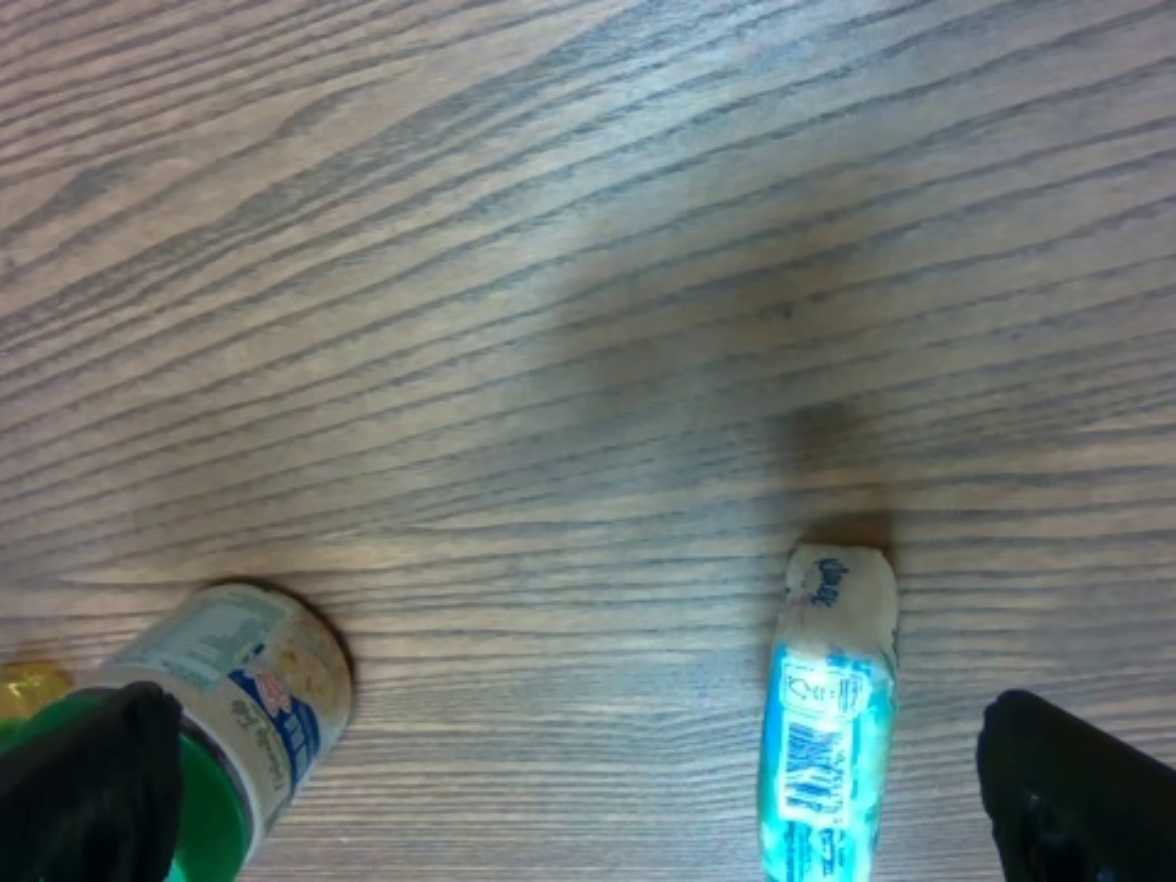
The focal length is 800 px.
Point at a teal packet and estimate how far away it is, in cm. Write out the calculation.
Position in the image: (834, 650)
Endpoints: (768, 709), (892, 723)
Span in pixels = sqrt((892 - 768)^2 + (723 - 709)^2) = 125 px
Real span ≈ 2.6 cm
Depth = focal length * real span / span in pixels = 800 * 2.6 / 125 = 16.6 cm
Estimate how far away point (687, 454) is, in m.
0.214
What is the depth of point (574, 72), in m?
0.188
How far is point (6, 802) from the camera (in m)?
0.067
